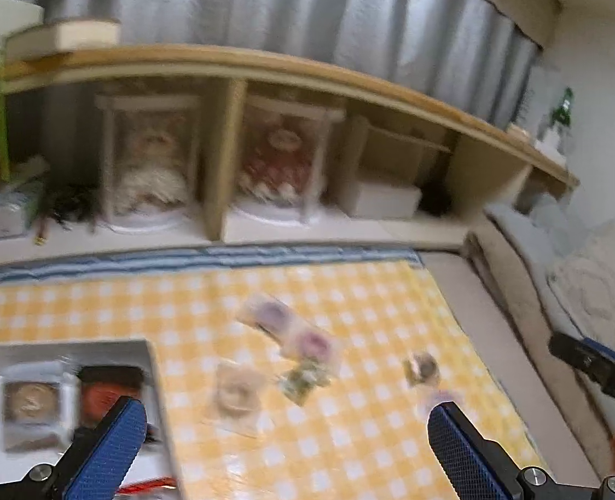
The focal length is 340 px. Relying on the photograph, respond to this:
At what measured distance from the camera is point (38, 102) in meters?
0.462

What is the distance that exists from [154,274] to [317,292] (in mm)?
221

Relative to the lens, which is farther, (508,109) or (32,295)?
(508,109)

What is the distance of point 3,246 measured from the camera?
0.375 metres

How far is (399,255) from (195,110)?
0.411 metres

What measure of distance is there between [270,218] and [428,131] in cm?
49.7

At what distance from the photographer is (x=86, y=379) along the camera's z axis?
243 mm

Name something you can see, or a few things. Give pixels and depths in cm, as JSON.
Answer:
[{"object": "yellow-checked cloth", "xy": [340, 497], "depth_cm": 25.9}, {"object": "pale boxed snack", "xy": [31, 404], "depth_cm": 19.7}]

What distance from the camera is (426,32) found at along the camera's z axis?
698mm

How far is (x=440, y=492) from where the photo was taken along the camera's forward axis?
0.281 meters

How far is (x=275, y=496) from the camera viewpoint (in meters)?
0.244

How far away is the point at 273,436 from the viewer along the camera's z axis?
29.2cm

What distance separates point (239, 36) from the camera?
0.587 metres

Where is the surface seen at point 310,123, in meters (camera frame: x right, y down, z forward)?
(0.007, -0.210, 0.536)

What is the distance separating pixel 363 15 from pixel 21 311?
84.4 cm

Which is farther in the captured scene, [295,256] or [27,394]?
[295,256]

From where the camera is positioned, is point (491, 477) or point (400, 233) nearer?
point (491, 477)

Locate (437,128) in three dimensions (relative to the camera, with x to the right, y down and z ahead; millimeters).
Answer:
(338, -327, 808)
